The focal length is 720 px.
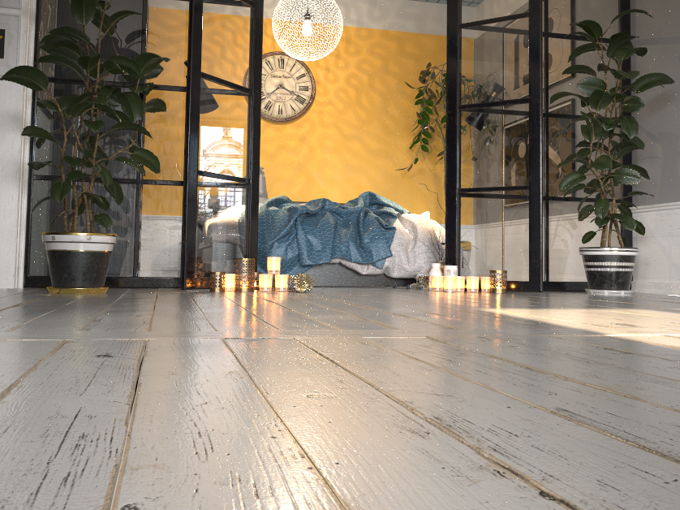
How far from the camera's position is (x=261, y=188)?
621cm

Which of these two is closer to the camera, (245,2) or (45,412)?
(45,412)

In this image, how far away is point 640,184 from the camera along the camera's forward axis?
498cm

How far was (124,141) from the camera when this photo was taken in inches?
168

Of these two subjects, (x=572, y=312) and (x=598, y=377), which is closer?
(x=598, y=377)

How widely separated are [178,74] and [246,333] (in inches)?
120

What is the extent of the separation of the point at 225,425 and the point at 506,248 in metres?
3.99

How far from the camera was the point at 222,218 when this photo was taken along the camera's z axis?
4169 mm

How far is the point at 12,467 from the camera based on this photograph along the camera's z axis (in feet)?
1.97

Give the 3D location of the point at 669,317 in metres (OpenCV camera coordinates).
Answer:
(1.14, 0.22, 2.49)

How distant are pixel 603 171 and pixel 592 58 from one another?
99 cm

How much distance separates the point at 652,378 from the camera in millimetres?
1120

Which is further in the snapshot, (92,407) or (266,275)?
(266,275)

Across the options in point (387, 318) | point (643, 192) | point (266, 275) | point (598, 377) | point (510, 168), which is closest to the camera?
point (598, 377)

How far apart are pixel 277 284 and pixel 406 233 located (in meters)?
1.39

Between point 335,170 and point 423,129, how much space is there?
3.22 ft

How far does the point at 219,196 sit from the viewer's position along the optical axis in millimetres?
4143

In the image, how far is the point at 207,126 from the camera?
4.04m

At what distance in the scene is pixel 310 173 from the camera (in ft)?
23.8

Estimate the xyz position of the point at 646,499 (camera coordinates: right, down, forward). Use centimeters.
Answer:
(22, 18, 54)

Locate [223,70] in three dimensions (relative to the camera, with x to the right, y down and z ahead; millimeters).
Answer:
(-683, -1082, 4156)

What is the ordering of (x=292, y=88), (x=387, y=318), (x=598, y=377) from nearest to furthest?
(x=598, y=377) < (x=387, y=318) < (x=292, y=88)

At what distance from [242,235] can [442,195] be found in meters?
3.70
